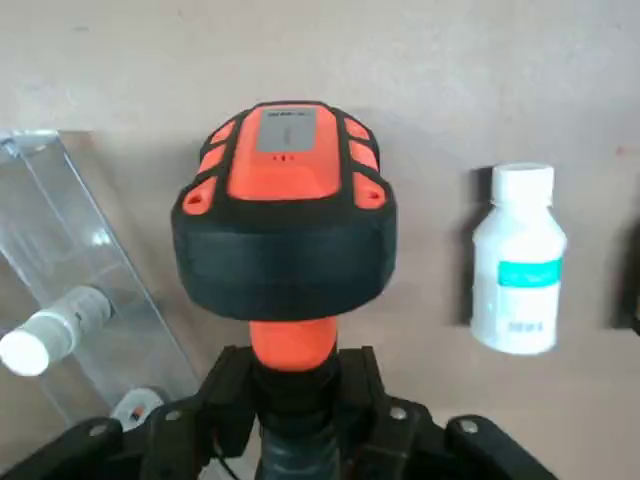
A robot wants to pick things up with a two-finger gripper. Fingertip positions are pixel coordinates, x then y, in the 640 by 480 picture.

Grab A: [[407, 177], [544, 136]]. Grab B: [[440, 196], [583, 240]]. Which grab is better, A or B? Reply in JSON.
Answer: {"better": "B", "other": "off_balance"}

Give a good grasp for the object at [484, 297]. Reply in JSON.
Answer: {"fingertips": [[431, 266], [581, 252]]}

